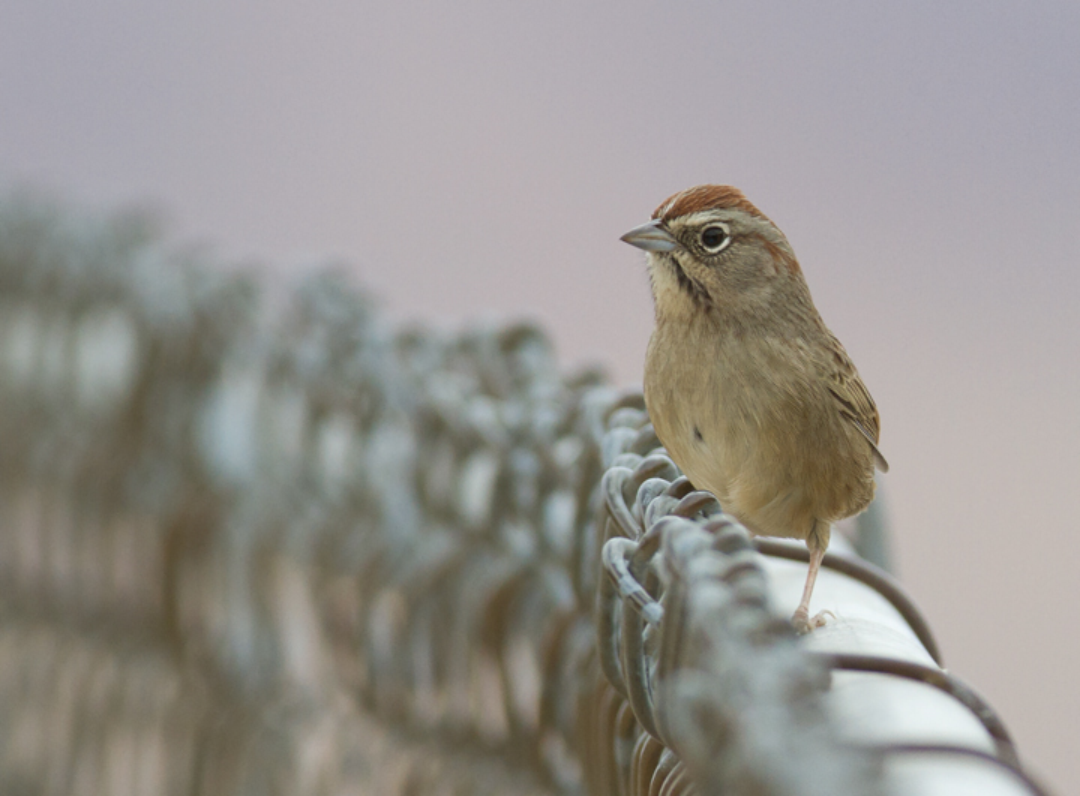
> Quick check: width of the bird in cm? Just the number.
5.1
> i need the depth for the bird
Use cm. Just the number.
45.6
